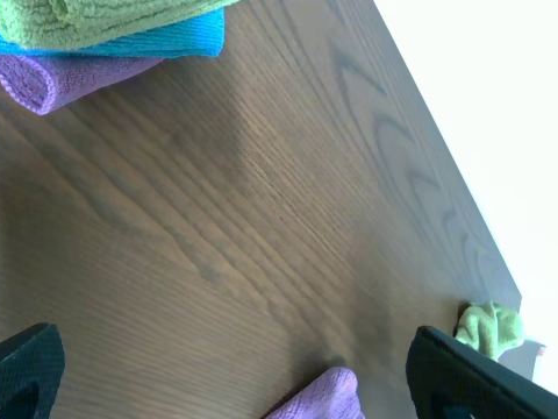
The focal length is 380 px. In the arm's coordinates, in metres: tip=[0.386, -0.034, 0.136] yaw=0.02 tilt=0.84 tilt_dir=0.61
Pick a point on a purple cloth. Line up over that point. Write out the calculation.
Purple cloth: pixel (44, 82)
Going straight down, the gripper lands at: (46, 265)
Offset right in the image: about -0.008 m
Offset up in the image: about 0.090 m
Image right, in the arm's axes = (cos(yaw), sin(yaw)) = (cos(0.02), sin(0.02)) = (1.000, 0.020)
Image up, in the arm's axes = (-sin(yaw), cos(yaw)) = (-0.020, 1.000)
Move = offset right * image right + offset up * image up = -0.008 * (1.000, 0.020) + 0.090 * (-0.020, 1.000) = (-0.010, 0.090) m
New position = tip + move = (0.386, -0.034) + (-0.010, 0.090) = (0.376, 0.056) m
Length of the move = sqrt((-0.010)^2 + 0.090^2) = 0.091 m
Already lined up (within 0.02 m)? 0.091 >= 0.02, so no
